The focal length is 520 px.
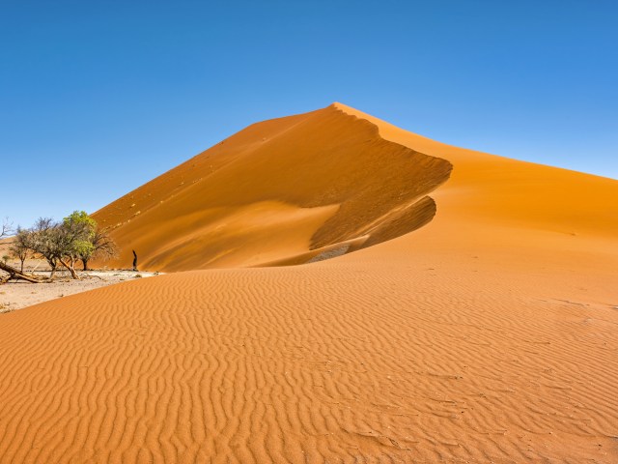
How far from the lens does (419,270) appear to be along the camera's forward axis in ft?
42.6

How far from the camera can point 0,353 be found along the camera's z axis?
7699mm

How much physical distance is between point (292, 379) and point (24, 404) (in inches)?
117

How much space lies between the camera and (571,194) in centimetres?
2486

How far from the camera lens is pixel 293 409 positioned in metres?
5.37

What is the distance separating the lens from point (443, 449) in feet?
14.8

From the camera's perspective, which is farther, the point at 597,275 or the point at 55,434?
the point at 597,275

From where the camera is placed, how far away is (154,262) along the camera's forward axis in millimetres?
36688

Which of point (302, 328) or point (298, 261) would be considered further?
point (298, 261)

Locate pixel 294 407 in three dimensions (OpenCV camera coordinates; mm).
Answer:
(-146, 1826, 5410)

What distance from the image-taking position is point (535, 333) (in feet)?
25.4

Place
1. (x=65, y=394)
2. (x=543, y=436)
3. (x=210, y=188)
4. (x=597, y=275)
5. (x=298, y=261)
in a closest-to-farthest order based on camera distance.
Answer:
(x=543, y=436) → (x=65, y=394) → (x=597, y=275) → (x=298, y=261) → (x=210, y=188)

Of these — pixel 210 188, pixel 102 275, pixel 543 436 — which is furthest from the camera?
pixel 210 188

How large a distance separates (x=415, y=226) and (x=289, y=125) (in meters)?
53.6

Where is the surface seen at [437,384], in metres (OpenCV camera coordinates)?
(1.47, 1.73, 5.90)

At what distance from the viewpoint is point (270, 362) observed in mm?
6707

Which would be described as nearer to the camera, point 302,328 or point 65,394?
point 65,394

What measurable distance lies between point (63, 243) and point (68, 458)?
23.6 metres

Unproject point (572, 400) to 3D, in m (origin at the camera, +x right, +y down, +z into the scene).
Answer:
(2.77, 1.78, 5.48)

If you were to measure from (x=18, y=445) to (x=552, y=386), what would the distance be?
18.3 ft

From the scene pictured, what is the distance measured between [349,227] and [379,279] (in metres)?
16.8

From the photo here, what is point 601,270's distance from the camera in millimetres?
13258

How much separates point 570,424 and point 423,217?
16.8 meters
